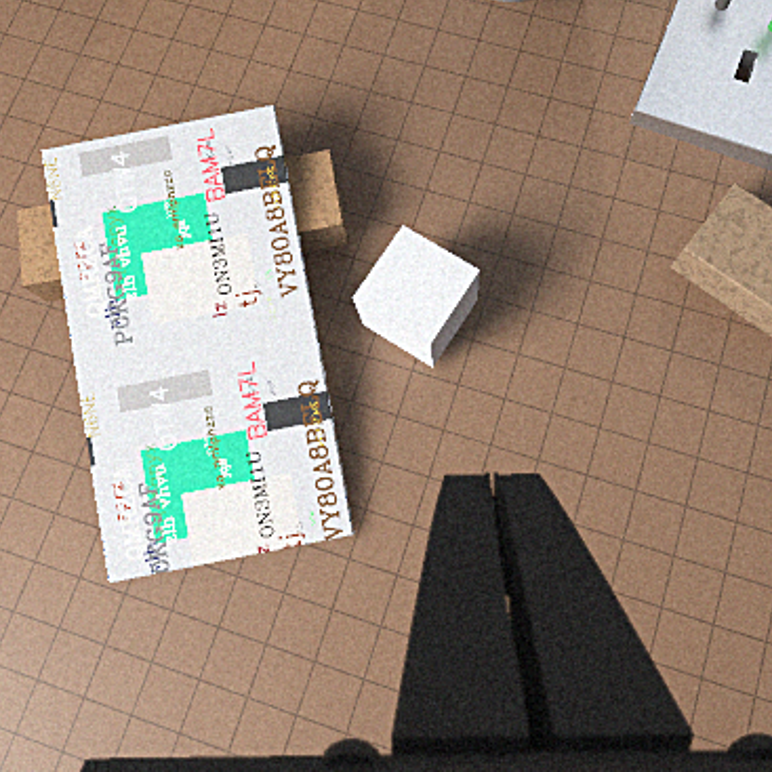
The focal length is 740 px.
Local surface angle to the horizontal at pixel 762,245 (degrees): 0°
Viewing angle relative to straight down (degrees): 14°
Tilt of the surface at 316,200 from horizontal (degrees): 0°
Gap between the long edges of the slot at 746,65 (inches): 0.3 inches
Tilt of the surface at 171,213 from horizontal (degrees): 9°
